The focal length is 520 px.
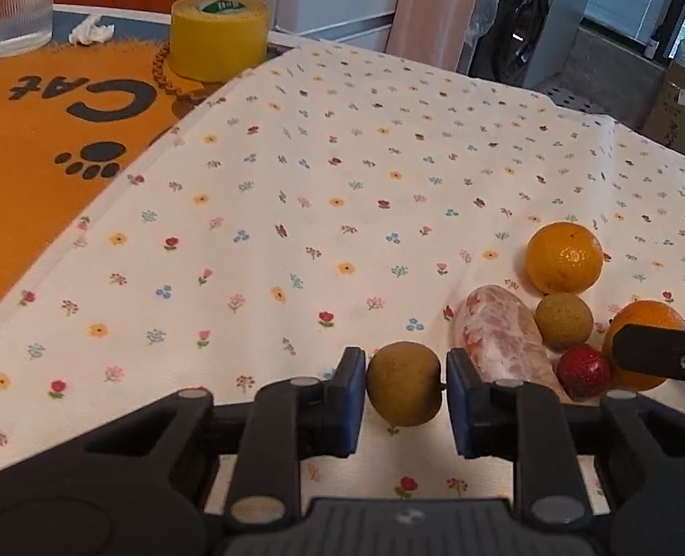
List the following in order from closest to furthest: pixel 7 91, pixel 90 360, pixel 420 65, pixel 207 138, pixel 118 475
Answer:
pixel 118 475, pixel 90 360, pixel 207 138, pixel 7 91, pixel 420 65

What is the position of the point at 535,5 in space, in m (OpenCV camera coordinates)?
(0.691, -1.000, 1.597)

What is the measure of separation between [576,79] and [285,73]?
262.3cm

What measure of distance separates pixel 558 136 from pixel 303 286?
26.6 centimetres

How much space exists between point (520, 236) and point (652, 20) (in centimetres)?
268.3

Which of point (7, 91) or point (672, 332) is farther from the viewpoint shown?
point (7, 91)

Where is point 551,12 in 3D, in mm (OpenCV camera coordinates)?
(850, -1108, 1800)

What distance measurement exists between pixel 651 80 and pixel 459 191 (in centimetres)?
254.0

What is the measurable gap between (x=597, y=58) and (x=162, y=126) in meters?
2.676

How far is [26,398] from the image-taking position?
6.36 inches

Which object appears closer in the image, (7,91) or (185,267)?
(185,267)

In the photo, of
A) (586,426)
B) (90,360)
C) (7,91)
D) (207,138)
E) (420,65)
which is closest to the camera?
(586,426)

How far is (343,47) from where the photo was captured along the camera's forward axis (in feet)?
1.431

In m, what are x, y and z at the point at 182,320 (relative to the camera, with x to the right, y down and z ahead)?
(-0.064, 0.017, 0.199)

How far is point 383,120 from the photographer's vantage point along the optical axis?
34.2cm

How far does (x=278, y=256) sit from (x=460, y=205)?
117 mm

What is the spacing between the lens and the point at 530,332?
210 millimetres

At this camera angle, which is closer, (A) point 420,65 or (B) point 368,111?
(B) point 368,111

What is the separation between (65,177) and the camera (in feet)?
0.847

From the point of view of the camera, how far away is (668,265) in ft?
0.897

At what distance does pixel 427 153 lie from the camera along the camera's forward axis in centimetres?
32.1

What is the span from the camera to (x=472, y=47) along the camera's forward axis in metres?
1.392

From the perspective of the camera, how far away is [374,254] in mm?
245
